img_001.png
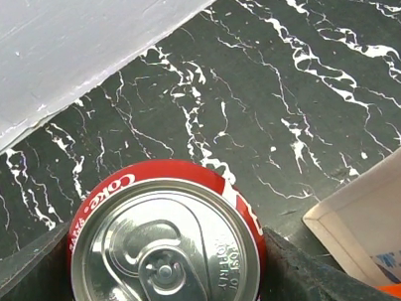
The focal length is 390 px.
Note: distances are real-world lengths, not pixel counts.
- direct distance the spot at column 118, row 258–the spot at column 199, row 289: 24 mm.
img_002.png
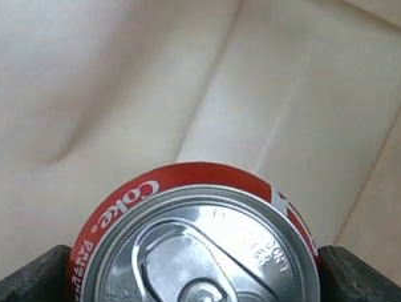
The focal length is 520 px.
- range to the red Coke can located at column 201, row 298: 115 mm.
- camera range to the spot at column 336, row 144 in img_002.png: 288 mm.
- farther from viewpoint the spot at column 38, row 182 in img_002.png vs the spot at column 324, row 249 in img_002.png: The spot at column 38, row 182 in img_002.png.
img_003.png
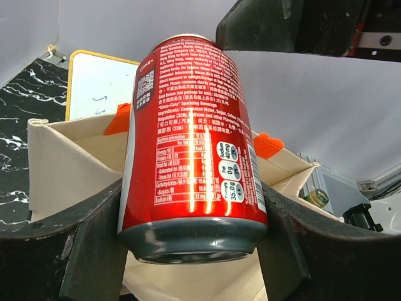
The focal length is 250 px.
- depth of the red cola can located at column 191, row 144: 97 mm.
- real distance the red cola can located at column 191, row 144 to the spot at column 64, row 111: 495 mm.
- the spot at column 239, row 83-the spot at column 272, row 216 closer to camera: The spot at column 272, row 216.
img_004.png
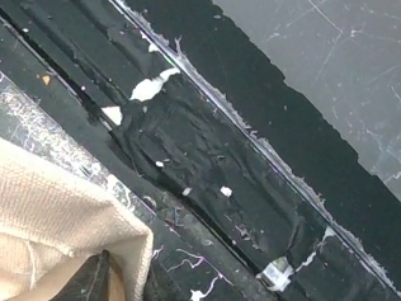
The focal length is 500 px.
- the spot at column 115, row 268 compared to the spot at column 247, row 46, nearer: The spot at column 115, row 268.
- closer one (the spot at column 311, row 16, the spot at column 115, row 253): The spot at column 115, row 253.
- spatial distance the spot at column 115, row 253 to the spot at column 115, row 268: 5 mm.
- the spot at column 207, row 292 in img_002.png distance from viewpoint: 115 mm.
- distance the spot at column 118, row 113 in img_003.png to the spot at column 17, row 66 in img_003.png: 461 mm.
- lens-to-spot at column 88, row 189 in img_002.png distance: 227 mm.
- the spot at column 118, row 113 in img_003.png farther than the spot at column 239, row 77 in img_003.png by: 67 mm.
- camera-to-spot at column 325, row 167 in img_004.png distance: 380 mm.
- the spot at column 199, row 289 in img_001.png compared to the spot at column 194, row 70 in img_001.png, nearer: The spot at column 199, row 289 in img_001.png.
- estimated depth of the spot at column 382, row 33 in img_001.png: 453 mm.
